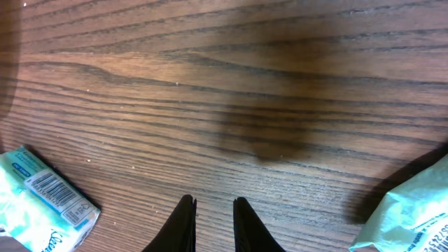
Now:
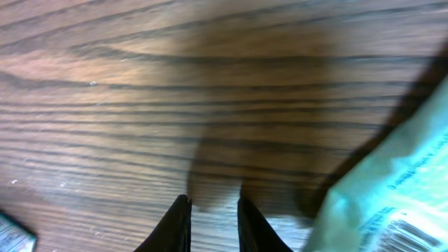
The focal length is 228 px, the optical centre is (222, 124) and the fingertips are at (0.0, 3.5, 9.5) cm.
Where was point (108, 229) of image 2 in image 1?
[167, 209]
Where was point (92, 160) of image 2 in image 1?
[164, 149]
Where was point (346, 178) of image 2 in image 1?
[406, 183]
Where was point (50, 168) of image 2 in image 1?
[124, 152]
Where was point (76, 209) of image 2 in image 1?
[142, 189]
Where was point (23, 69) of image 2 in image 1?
[115, 66]
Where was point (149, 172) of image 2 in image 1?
[216, 164]
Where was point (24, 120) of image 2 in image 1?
[108, 109]
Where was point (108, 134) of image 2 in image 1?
[184, 128]
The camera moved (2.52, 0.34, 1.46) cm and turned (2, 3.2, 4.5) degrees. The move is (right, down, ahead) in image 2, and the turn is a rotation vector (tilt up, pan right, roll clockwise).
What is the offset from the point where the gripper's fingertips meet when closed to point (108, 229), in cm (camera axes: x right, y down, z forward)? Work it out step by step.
Same point in image 1: (167, 209)
Lens distortion: small
With the camera's turn undone = (167, 209) rotated by (-2, -3.2, -4.5) degrees = (160, 224)
Parallax in x = 160 − 108 = 52 px
Pixels from centre = 160 − 222 = -62 px
Depth = (focal length × move right − pixels from centre × move ahead) / parallax = (228 × 2.52 − (-62) × 1.46) / 52 = (574.56 − (-90.52)) / 52 = 665.08 / 52 = 12.8 cm
Right of the camera = (x − centre x) × depth / focal length = (108 − 222) × 12.8 / 228 = -6.4 cm
Down from the camera = (y − centre y) × depth / focal length = (229 − 124) × 12.8 / 228 = 5.9 cm
From the fingertips = (right, down, depth) − fingertips = (-6.4, 5.9, 12.8) − (0.0, 3.5, 9.5) = (-6.4, 2.4, 3.3) cm
Would the fingertips close on that exact spot? no
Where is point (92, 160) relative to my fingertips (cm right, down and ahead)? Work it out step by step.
Same point in image 1: (164, 149)
Lens distortion: small
With the camera's turn undone = (164, 149) rotated by (-2, -3.2, -4.5) degrees = (152, 163)
Parallax in x = 152 − 92 = 60 px
Pixels from centre = 152 − 222 = -70 px
Depth = (focal length × move right − pixels from centre × move ahead) / parallax = (228 × 2.52 − (-70) × 1.46) / 60 = (574.56 − (-102.2)) / 60 = 676.76 / 60 = 11.3 cm
Right of the camera = (x − centre x) × depth / focal length = (92 − 222) × 11.3 / 228 = -6.4 cm
Down from the camera = (y − centre y) × depth / focal length = (160 − 124) × 11.3 / 228 = 1.8 cm
From the fingertips = (right, down, depth) − fingertips = (-6.4, 1.8, 11.3) − (0.0, 3.5, 9.5) = (-6.4, -1.7, 1.8) cm
Would the fingertips close on that exact spot? no
